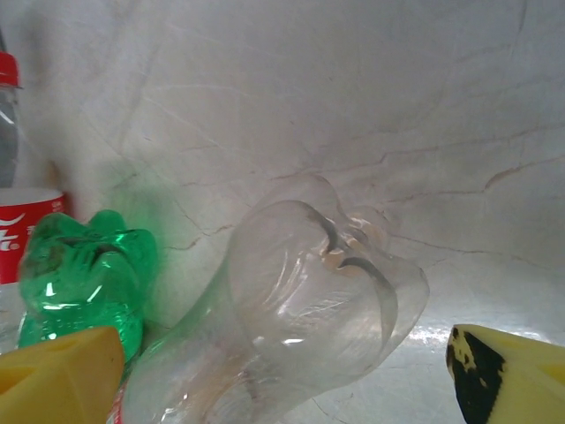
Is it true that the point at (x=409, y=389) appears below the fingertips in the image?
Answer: yes
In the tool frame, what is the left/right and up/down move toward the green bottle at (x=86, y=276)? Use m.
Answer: left by 0.087 meters, then down by 0.020 meters
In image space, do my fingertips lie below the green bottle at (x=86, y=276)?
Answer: yes
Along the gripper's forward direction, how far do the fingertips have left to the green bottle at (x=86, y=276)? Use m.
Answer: about 0.057 meters
